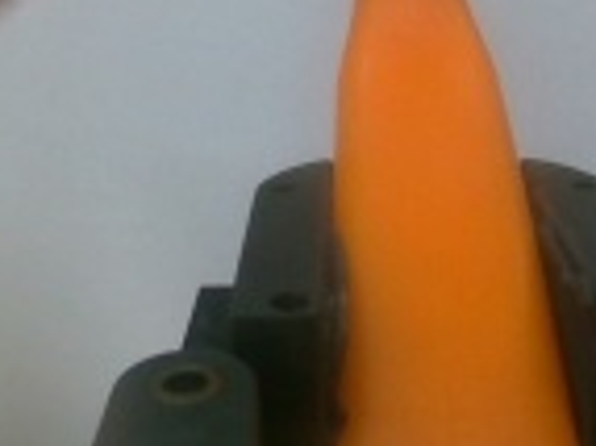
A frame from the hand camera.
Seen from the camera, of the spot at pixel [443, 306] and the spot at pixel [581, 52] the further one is the spot at pixel [581, 52].
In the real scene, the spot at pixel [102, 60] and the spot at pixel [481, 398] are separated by 23.1 cm, point to point.
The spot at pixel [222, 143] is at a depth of 24.8 cm.
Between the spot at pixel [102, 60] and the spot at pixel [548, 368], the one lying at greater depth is the spot at pixel [102, 60].
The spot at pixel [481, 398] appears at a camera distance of 8.1 cm.
